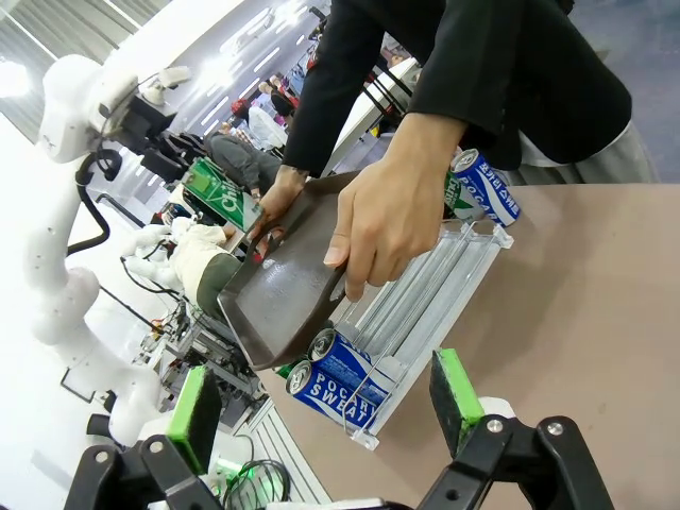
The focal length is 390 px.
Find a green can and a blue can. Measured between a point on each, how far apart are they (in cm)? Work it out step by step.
Green can: pixel (214, 188), depth: about 53.8 cm
Blue can: pixel (473, 170), depth: about 53.6 cm
Gap in the image plane: about 38.2 cm
Depth gap = 53.8 - 53.6 = 0.2 cm
Distance = sqrt(gap in the image plane^2 + depth gap^2) = sqrt(38.2^2 + 0.2^2) = 38.2 cm
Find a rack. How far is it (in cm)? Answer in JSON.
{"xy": [407, 321], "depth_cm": 61.8}
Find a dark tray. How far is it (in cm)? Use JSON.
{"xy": [279, 300], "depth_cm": 56.2}
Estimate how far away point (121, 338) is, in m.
2.667
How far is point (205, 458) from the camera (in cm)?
12.4
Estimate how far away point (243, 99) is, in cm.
427.9
